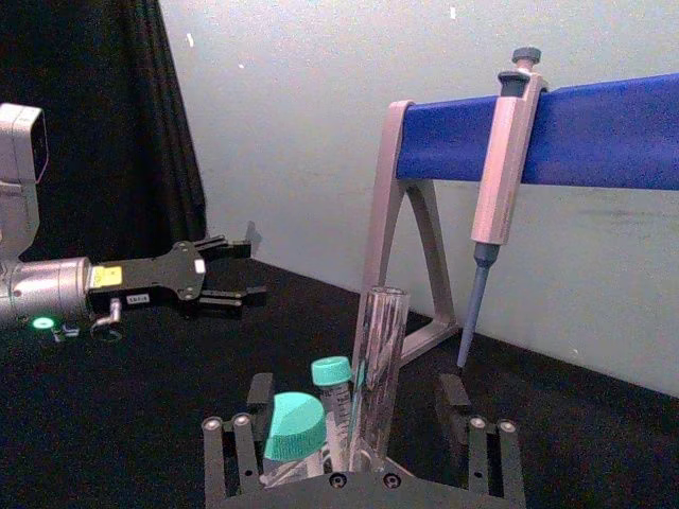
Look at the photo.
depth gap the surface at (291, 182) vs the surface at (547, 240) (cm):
30.9
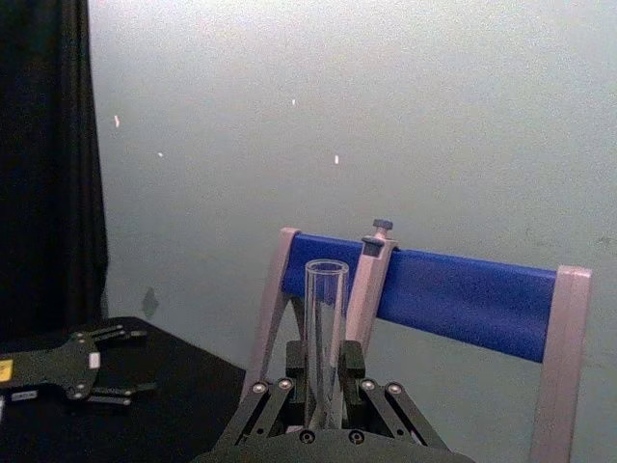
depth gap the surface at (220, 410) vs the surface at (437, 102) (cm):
10.7
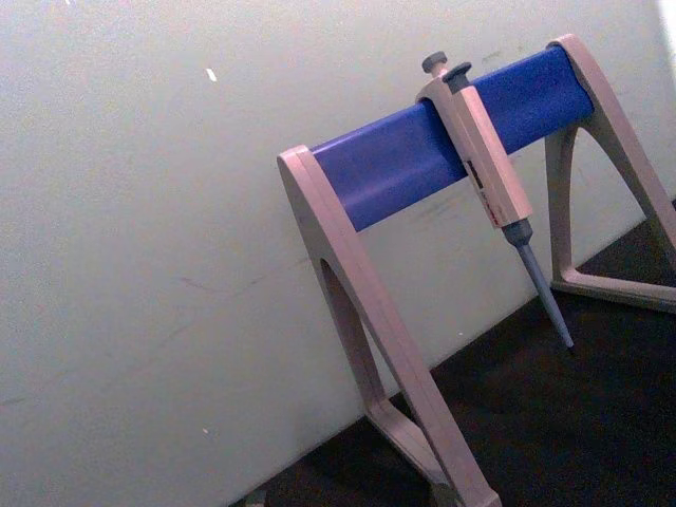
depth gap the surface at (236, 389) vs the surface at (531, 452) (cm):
11.9
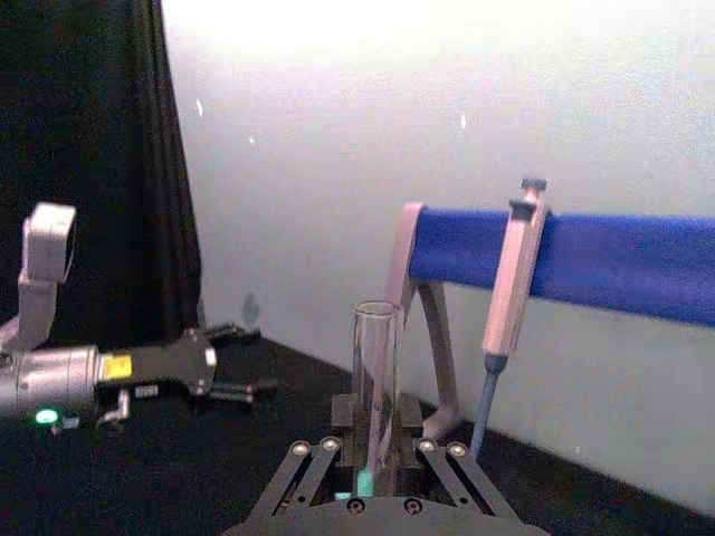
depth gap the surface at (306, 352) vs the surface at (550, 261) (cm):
45.1
